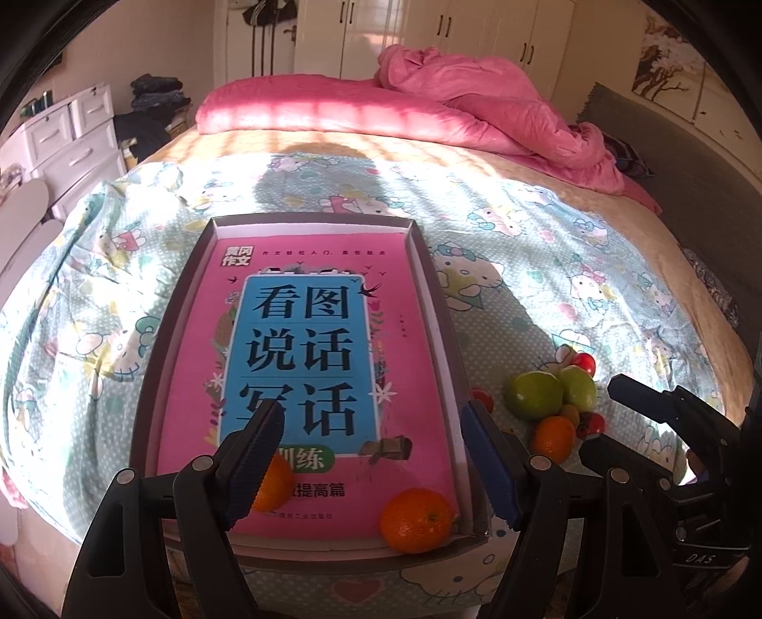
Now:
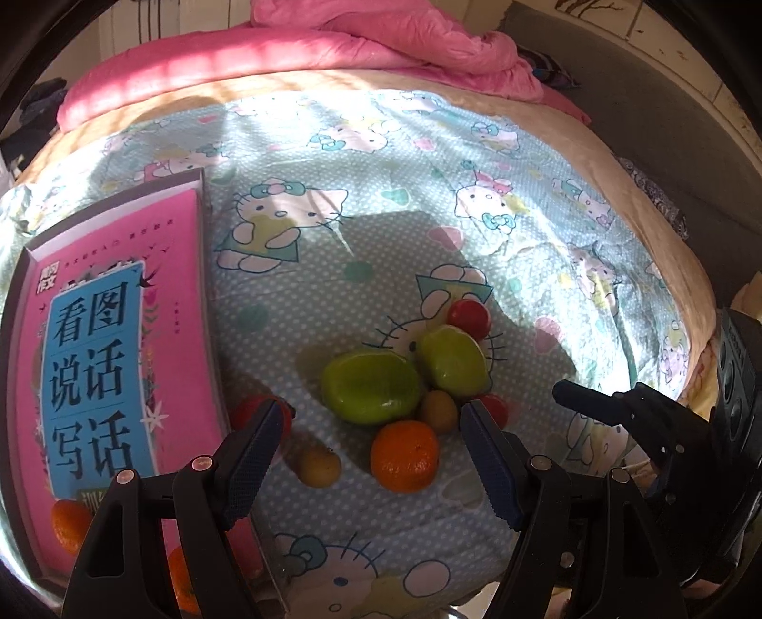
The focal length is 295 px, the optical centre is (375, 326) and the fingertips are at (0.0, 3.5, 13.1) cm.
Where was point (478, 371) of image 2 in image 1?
[592, 395]
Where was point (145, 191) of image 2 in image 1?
[351, 220]
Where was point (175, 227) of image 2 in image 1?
[390, 259]
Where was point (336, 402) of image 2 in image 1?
[518, 400]
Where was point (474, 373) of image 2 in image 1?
[590, 395]
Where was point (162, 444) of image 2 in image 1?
[388, 414]
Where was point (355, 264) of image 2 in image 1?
[517, 319]
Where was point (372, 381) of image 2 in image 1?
[540, 389]
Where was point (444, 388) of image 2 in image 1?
[573, 403]
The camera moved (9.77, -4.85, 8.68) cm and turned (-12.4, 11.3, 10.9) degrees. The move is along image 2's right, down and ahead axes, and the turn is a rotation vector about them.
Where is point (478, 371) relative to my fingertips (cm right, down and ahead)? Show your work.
In image 1: (592, 395)
Lens distortion: too large to triangulate
Depth by eye ≈ 16.5 cm
Right of the camera ≈ 6.1 cm
Down from the camera ≈ 2.6 cm
Offset = (right, down, depth) - fingertips = (6.1, 2.6, 16.5) - (0.0, 3.5, 13.1) = (6.1, -0.9, 3.4) cm
Would the fingertips close on that exact spot? no
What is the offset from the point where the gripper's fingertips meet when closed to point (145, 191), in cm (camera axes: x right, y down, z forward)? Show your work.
In image 1: (351, 220)
Lens distortion: too large to triangulate
Depth by eye ≈ 17.3 cm
Right of the camera ≈ -19.5 cm
Down from the camera ≈ -11.5 cm
Offset = (right, down, depth) - fingertips = (-19.5, -11.5, 17.3) - (0.0, 3.5, 13.1) = (-19.5, -15.0, 4.2) cm
Would the fingertips close on that exact spot? no
